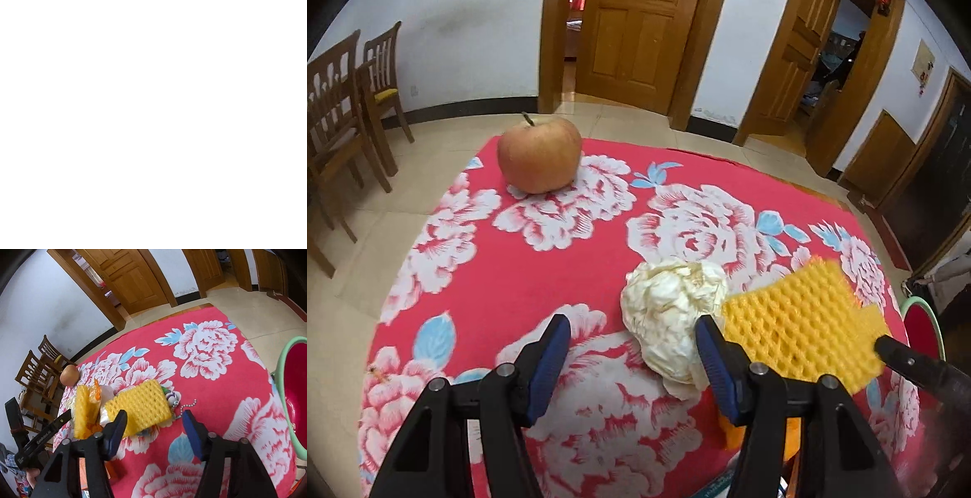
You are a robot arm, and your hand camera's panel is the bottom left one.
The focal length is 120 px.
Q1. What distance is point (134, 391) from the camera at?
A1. 14.0 centimeters

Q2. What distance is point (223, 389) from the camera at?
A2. 12.8 centimeters

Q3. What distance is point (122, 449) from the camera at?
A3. 14.7 centimeters

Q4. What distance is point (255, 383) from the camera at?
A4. 10.8 centimeters

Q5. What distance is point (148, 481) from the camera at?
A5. 10.8 centimeters

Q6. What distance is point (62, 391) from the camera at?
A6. 165.4 centimeters

